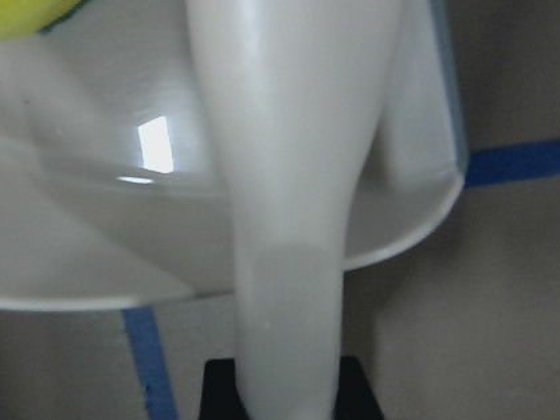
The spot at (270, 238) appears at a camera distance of 12.6 cm.
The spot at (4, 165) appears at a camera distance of 17.0 cm.
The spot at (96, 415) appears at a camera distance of 20.2 cm.
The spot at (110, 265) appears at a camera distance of 14.6 cm.
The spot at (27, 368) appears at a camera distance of 19.7 cm.
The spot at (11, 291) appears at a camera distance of 13.2 cm.
